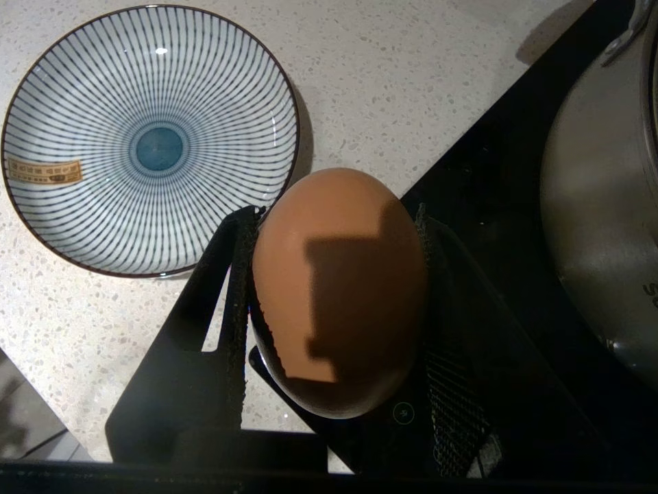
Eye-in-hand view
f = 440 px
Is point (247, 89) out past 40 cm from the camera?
No.
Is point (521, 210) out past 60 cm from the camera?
No.
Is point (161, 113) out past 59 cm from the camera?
No.
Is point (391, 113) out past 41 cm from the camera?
No.
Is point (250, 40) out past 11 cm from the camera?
Yes.
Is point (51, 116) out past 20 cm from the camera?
Yes.
